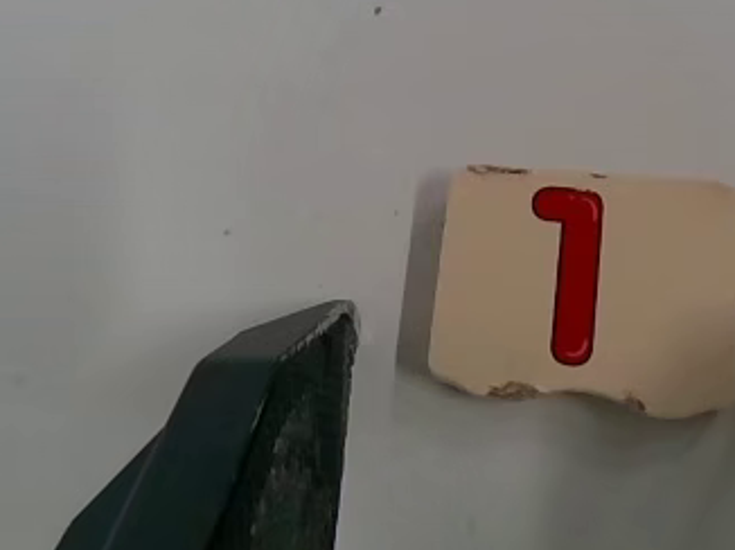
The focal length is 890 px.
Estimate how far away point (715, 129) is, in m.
0.11
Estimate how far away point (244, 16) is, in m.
0.12
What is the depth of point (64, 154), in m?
0.11
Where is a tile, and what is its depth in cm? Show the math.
Pixel: (589, 282)
Endpoints: (584, 390), (599, 174)
Size in the image = sqrt((599 - 584)^2 + (390 - 174)^2) = 217 px
Actual size ≈ 2.6 cm
Distance from the camera = focal length * actual size / size in the image = 890 * 2.6 / 217 = 10.7 cm
